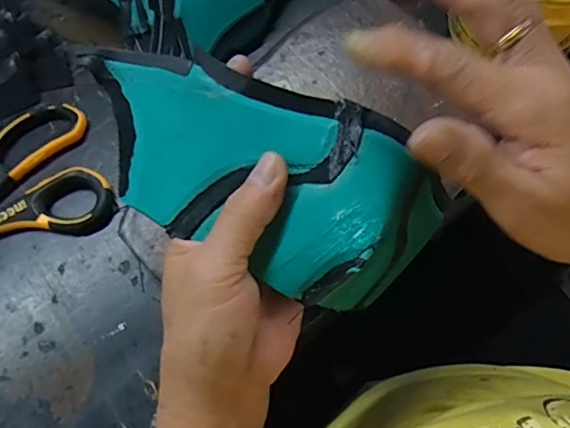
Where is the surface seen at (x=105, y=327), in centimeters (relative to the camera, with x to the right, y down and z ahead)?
(-11.6, 7.3, 34.8)

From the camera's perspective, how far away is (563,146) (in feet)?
0.677

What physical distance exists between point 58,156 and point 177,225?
18.2cm

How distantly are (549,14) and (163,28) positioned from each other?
25.8 cm

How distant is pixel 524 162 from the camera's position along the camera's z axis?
0.214 meters

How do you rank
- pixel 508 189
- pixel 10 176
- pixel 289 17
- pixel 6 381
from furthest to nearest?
pixel 289 17
pixel 10 176
pixel 6 381
pixel 508 189

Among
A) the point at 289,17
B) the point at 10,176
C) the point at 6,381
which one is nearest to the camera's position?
the point at 6,381

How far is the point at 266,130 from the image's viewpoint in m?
0.248

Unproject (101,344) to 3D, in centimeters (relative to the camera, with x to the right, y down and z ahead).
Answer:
(-11.7, 8.3, 34.4)

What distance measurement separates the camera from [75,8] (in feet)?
1.457

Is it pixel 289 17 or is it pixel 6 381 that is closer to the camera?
pixel 6 381

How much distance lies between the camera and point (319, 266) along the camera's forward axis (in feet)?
0.779

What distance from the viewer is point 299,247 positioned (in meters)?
0.243

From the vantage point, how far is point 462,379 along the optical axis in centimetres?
37.2

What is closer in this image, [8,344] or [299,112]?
[299,112]

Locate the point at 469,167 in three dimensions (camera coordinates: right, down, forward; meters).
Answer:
(0.071, -0.018, 0.208)

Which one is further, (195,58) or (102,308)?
(102,308)

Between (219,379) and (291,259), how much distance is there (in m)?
0.062

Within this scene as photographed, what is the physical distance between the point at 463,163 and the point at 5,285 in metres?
0.302

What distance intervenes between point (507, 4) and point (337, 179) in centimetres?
9.7

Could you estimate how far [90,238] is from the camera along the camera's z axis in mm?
369

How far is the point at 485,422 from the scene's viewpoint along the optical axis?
0.286 m

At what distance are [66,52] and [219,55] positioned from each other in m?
0.121
